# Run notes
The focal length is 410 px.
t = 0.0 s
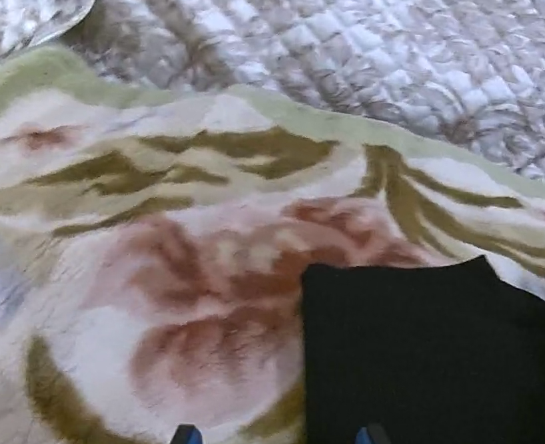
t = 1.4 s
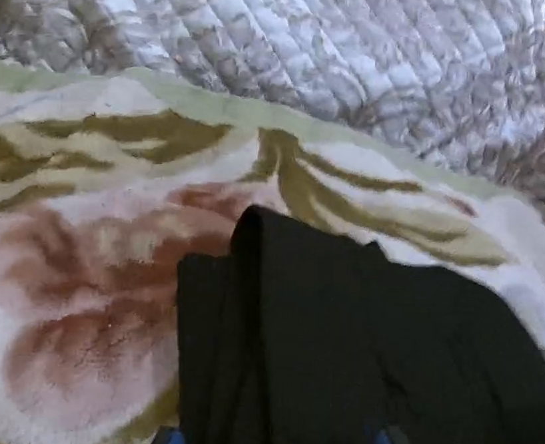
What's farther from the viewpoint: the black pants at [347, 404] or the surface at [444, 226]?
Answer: the surface at [444, 226]
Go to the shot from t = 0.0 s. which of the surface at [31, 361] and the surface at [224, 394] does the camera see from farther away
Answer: the surface at [224, 394]
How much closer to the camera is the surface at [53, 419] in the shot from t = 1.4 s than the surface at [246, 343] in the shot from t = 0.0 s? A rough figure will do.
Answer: 6 cm
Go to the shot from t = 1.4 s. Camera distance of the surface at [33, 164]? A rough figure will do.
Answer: 22 cm
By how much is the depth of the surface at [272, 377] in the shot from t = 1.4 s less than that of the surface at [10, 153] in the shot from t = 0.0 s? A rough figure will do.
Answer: 12 cm
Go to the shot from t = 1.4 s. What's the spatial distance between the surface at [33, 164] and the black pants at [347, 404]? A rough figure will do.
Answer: 22 cm
